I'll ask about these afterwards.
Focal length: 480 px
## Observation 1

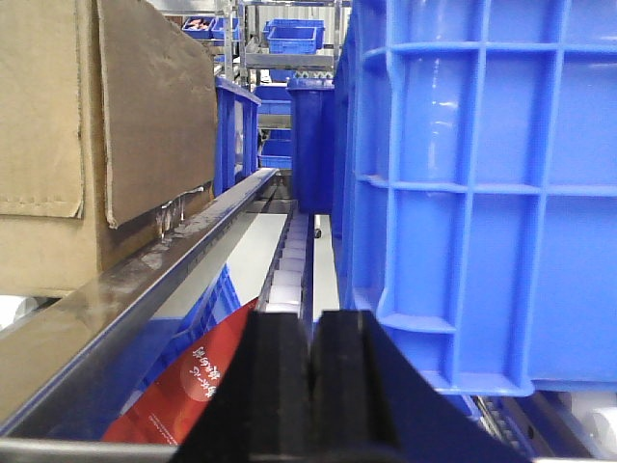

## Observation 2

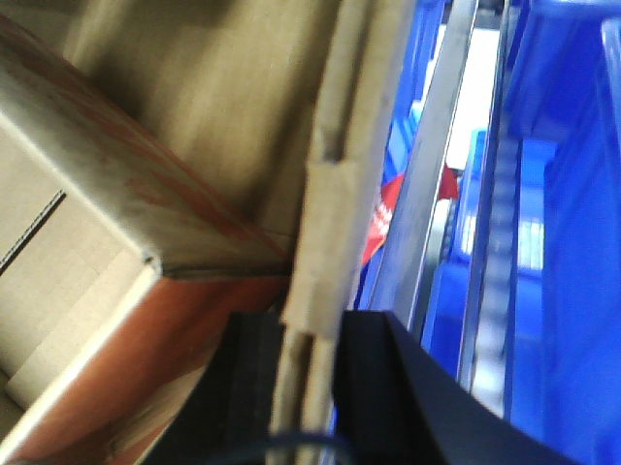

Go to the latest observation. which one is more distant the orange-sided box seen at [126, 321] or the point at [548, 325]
the point at [548, 325]

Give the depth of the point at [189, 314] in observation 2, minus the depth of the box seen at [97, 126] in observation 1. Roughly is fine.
-6 inches

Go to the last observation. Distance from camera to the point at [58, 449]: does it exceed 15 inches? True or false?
false

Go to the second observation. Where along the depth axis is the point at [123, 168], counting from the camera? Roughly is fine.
about 6 inches

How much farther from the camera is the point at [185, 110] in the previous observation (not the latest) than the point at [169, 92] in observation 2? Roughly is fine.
7 inches

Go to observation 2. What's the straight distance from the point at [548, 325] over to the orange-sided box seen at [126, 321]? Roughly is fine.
about 14 inches

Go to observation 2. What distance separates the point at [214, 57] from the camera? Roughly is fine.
about 11 inches

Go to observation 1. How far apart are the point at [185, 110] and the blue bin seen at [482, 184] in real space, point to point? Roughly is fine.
about 14 inches

